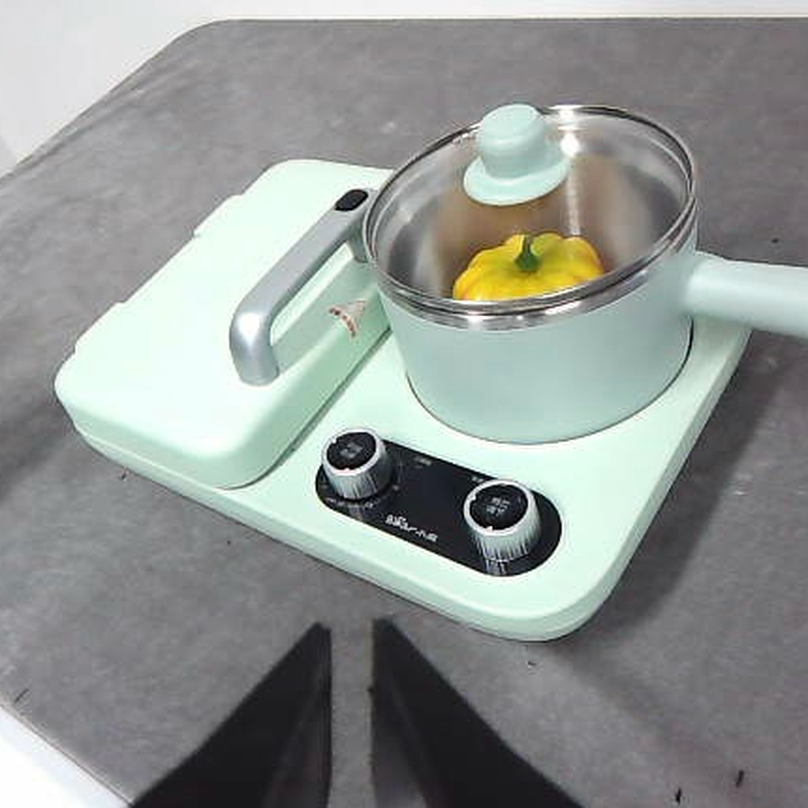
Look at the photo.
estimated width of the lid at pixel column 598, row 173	9.9 centimeters
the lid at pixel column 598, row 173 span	15.6 centimeters
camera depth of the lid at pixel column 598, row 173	43.2 centimeters
